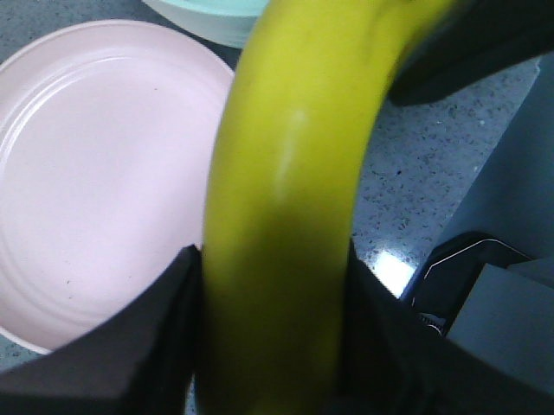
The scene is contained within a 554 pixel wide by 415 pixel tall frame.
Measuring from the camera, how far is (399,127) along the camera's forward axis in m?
0.260

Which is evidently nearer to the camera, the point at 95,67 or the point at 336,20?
the point at 336,20

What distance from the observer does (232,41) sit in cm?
20.8

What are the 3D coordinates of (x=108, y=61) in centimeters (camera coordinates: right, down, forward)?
(-11.0, -8.2, 27.8)

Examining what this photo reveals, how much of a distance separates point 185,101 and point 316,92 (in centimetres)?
19.2

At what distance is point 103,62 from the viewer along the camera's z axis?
27.8 centimetres

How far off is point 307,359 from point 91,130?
22.9 cm

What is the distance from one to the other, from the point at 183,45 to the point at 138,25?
30 millimetres

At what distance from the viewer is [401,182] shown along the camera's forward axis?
254 mm

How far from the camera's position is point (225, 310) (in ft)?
0.328

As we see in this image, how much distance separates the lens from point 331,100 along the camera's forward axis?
97 mm

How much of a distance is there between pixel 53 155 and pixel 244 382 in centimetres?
23.0

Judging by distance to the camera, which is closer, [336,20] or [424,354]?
[424,354]

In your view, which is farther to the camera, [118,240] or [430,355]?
[118,240]

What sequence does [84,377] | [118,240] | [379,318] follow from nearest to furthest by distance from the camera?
[84,377], [379,318], [118,240]

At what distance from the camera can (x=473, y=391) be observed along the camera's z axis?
0.063 meters

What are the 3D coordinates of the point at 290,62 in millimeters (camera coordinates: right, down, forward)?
(3, -29, 97)

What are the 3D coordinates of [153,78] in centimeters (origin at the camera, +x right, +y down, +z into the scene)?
(-8.1, -7.2, 27.7)

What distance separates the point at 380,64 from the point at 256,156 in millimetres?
38

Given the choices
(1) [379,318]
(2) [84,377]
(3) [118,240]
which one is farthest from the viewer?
(3) [118,240]

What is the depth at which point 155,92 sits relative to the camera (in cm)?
27.6

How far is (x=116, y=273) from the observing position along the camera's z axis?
256 millimetres

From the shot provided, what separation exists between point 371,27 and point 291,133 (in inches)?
1.27
